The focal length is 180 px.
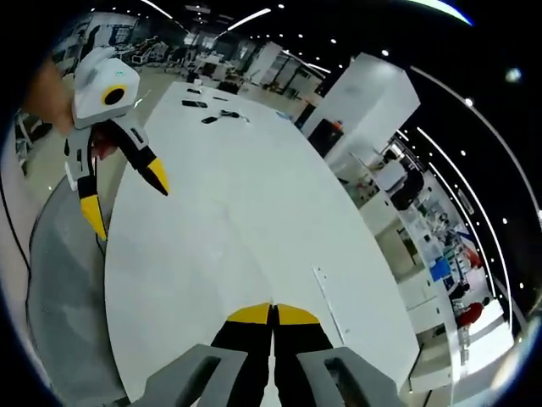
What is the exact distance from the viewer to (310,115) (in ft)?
10.162

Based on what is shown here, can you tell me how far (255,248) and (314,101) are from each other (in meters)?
3.841

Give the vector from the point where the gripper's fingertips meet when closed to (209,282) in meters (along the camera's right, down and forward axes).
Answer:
(-0.150, 0.088, 0.236)

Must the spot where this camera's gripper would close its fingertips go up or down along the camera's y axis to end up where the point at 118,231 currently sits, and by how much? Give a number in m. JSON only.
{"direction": "up", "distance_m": 0.024}

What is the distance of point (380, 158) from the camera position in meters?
2.402

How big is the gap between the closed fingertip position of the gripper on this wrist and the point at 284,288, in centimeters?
35.2

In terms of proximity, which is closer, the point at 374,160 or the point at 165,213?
the point at 165,213

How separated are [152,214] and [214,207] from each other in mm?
182

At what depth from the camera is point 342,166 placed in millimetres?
3105

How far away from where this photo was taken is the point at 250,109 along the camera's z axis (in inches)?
49.19

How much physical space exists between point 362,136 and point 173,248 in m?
3.232

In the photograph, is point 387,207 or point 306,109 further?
point 306,109

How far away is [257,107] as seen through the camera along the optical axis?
1410mm

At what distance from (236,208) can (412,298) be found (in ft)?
8.631

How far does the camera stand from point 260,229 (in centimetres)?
54.0

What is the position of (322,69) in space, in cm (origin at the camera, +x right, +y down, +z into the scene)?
(170.0, -503.4, 430.4)

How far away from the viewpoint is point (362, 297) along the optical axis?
590mm

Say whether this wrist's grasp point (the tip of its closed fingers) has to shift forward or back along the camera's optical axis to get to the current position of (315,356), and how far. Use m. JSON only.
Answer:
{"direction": "back", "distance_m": 0.075}

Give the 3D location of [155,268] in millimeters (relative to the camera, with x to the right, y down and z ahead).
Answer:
(-248, 107, 312)

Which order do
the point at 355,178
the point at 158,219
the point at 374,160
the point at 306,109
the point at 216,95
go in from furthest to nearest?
the point at 355,178 → the point at 306,109 → the point at 374,160 → the point at 216,95 → the point at 158,219

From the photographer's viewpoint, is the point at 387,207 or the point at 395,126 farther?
the point at 395,126

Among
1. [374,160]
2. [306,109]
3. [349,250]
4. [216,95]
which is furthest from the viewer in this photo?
[306,109]

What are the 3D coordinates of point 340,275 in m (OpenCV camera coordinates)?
(0.254, 0.210, 0.603)

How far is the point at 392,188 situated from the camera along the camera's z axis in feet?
7.363

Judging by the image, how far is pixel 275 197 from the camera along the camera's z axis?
678 millimetres

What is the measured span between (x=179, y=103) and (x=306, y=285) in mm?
1131

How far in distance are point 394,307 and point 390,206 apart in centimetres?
183.5
